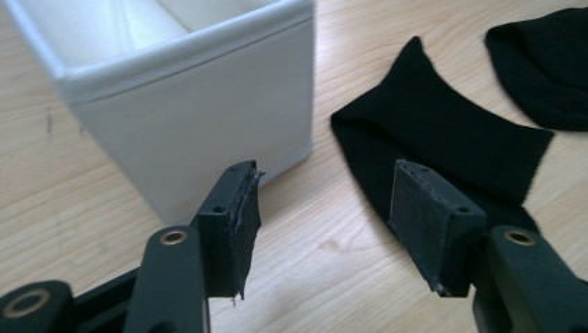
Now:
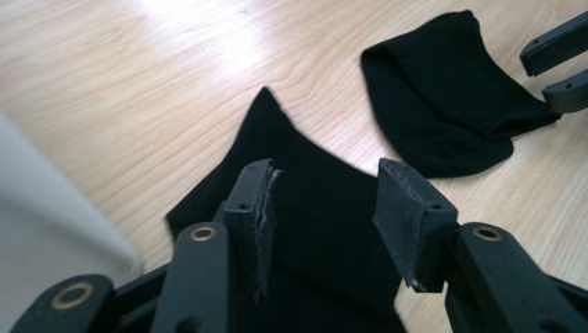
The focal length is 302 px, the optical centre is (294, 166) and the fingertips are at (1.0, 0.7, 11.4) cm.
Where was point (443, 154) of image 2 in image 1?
[565, 110]
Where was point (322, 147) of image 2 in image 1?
[458, 92]
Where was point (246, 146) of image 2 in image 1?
[396, 77]
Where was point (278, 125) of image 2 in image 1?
[422, 70]
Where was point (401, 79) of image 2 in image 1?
[523, 55]
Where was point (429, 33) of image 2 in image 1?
[552, 22]
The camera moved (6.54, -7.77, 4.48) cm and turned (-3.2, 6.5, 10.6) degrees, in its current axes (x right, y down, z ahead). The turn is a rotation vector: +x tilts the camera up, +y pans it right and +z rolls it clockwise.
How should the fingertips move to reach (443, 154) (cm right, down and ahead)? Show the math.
Match in image 1: (565, 110)
Lens distortion: small
Without the rotation = (565, 110) rotated by (3.2, -6.5, -10.6) degrees = (498, 55)
Parallax in y = 55 - 154 = -99 px
Pixels from centre = 55 - 166 = -111 px
Depth = (focal length × move down - pixels from centre × move ahead) / parallax = (302 × (-7.77) - (-111) × 4.48) / (-99) = (-2346.54 - (-497.28)) / (-99) = -1849.26 / (-99) = 18.7 cm
Right of the camera = (x - centre x) × depth / focal length = (443 - 294) × 18.7 / 302 = 9.2 cm
Down from the camera = (y - centre y) × depth / focal length = (154 - 166) × 18.7 / 302 = -0.7 cm
Offset = (right, down, depth) - fingertips = (9.2, -0.7, 18.7) - (1.0, 0.7, 11.4) = (8.2, -1.4, 7.3) cm
Would the fingertips close on that exact spot? no
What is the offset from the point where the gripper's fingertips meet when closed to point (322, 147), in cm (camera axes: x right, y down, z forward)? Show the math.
Match in image 1: (458, 92)
Lens distortion: small
Without the rotation = (458, 92) rotated by (3.2, -6.5, -10.6) degrees = (402, 53)
Parallax in y = 53 - 147 = -94 px
Pixels from centre = 53 - 166 = -113 px
Depth = (focal length × move down - pixels from centre × move ahead) / parallax = (302 × (-7.77) - (-113) × 4.48) / (-94) = (-2346.54 - (-506.24)) / (-94) = -1840.3 / (-94) = 19.6 cm
Right of the camera = (x - centre x) × depth / focal length = (322 - 294) × 19.6 / 302 = 1.8 cm
Down from the camera = (y - centre y) × depth / focal length = (147 - 166) × 19.6 / 302 = -1.2 cm
Offset = (right, down, depth) - fingertips = (1.8, -1.2, 19.6) - (1.0, 0.7, 11.4) = (0.8, -1.9, 8.2) cm
Would the fingertips close on that exact spot? no
